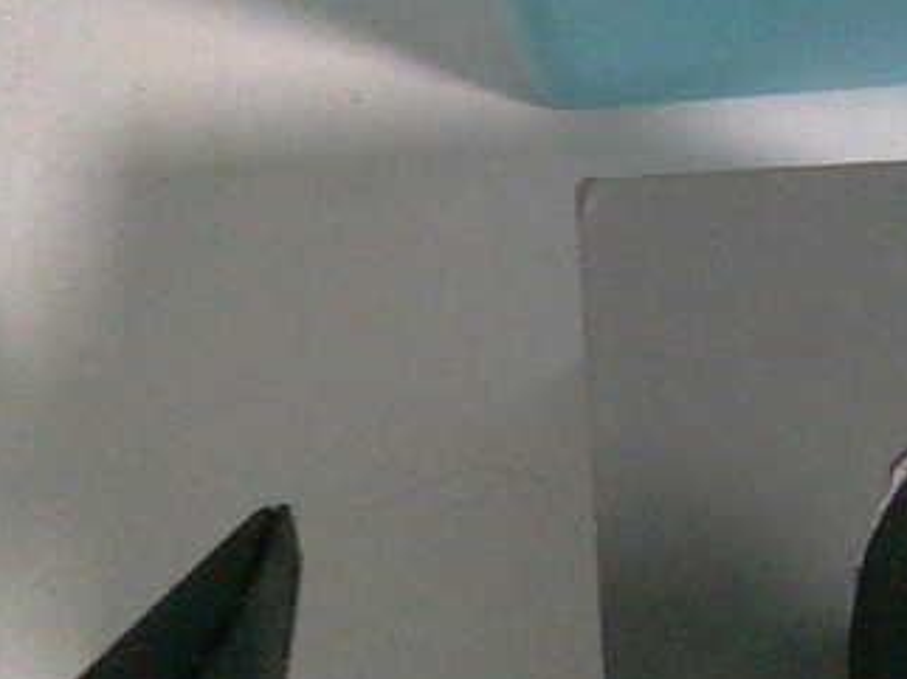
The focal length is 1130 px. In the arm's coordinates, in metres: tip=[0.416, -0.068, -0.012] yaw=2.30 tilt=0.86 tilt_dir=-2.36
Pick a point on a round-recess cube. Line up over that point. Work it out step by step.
Round-recess cube: pixel (812, 325)
Going straight down, the gripper lands at: (627, 520)
Gap right in the picture: about 0.015 m
Gap up in the picture: about 0.015 m
Picture right, in the arm's axes = (cos(yaw), sin(yaw)) = (cos(2.30), sin(2.30)) = (-0.666, 0.746)
Picture up, in the arm's axes = (-sin(yaw), cos(yaw)) = (-0.746, -0.666)
Move = gap right * picture right + gap up * picture up = 0.015 * (-0.666, 0.746) + 0.015 * (-0.746, -0.666) = (-0.021, 0.001) m
New position = tip + move = (0.416, -0.068) + (-0.021, 0.001) = (0.395, -0.067) m
Distance to move = sqrt((-0.021)^2 + 0.001^2) = 0.021 m
Lined up to begin with (within 0.02 m)? 0.021 >= 0.02, so no
